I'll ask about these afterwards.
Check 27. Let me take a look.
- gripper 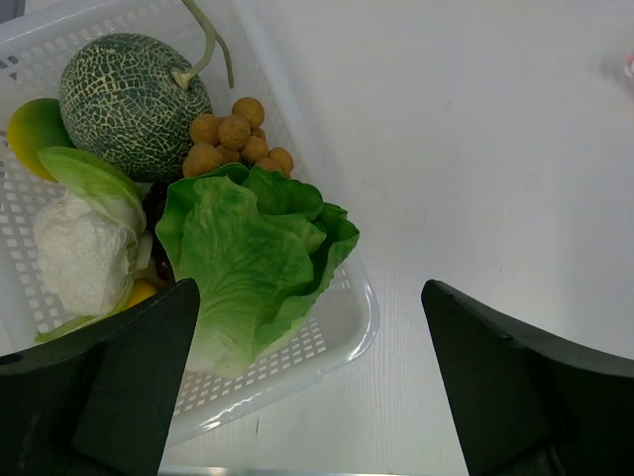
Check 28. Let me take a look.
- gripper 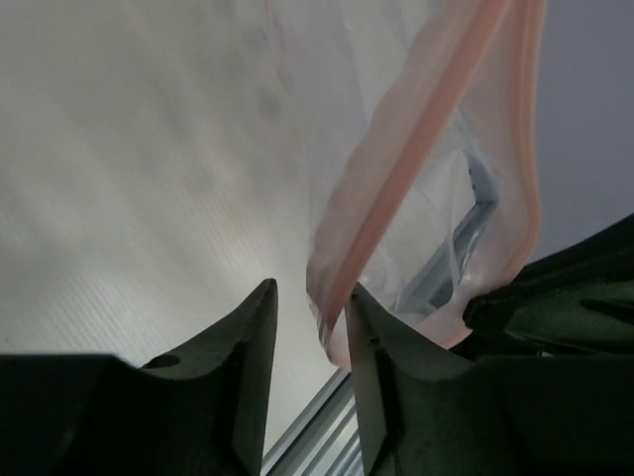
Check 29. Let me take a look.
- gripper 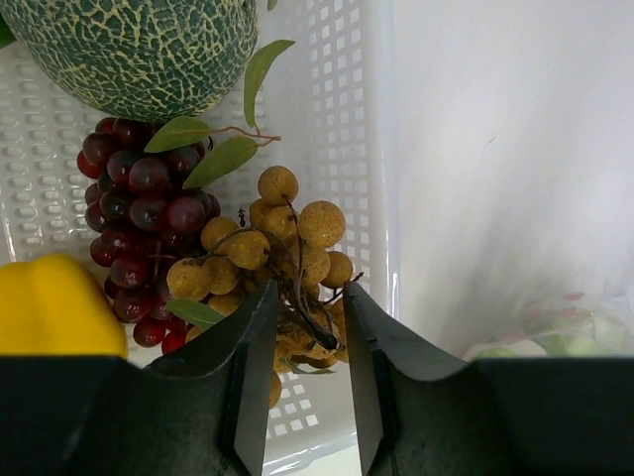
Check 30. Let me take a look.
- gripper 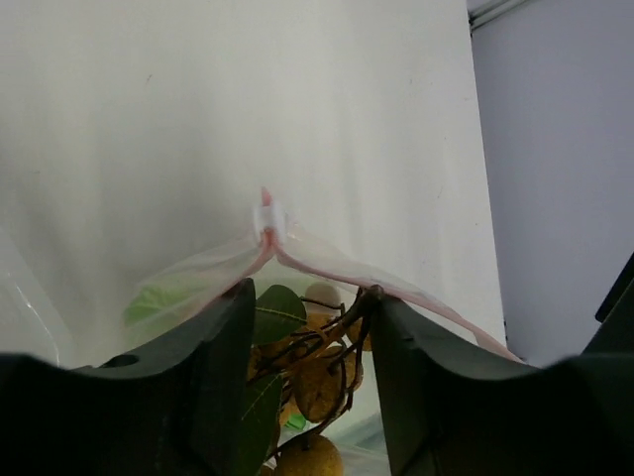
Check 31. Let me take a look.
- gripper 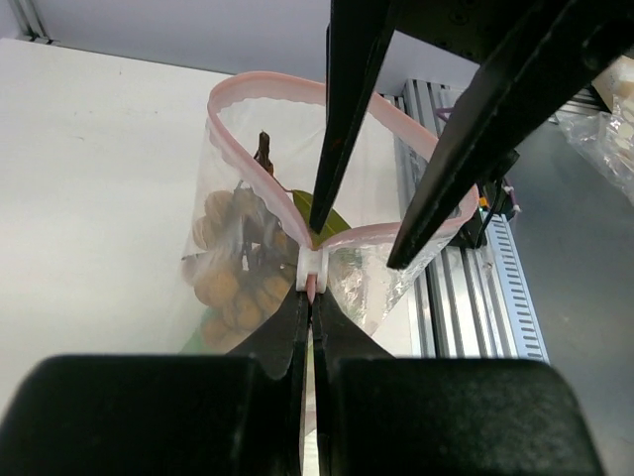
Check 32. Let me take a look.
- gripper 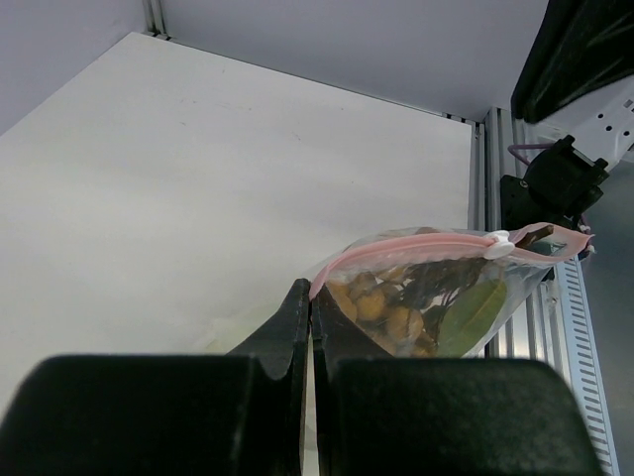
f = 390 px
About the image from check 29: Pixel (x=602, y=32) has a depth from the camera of 38.7 centimetres.
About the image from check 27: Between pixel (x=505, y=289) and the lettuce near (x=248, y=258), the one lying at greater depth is pixel (x=505, y=289).
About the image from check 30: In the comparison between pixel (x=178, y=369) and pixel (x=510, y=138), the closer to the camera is pixel (x=178, y=369).
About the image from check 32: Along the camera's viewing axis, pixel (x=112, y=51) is 72.5 centimetres out.
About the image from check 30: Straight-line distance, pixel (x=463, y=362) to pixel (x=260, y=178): 37.0 centimetres.
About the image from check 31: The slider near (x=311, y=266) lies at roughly 12.8 centimetres from the camera.
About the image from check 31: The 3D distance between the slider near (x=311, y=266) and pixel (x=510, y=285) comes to 47.6 centimetres.
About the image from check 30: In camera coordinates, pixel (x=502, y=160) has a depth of 81.1 centimetres.
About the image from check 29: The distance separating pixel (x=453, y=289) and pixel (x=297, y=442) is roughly 21.8 centimetres.
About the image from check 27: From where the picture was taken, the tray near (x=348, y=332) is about 29.9 centimetres away.
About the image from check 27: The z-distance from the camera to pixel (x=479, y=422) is 10.2 centimetres.
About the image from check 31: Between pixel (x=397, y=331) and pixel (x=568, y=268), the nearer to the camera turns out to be pixel (x=397, y=331).
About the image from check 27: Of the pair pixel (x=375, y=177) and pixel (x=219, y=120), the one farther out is pixel (x=375, y=177).
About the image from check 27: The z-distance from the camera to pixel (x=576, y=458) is 6.7 centimetres.
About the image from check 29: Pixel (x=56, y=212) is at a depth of 25.0 centimetres.
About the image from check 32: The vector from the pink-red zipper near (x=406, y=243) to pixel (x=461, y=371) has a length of 13.6 centimetres.
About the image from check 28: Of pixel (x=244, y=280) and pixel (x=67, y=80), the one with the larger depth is pixel (x=244, y=280).
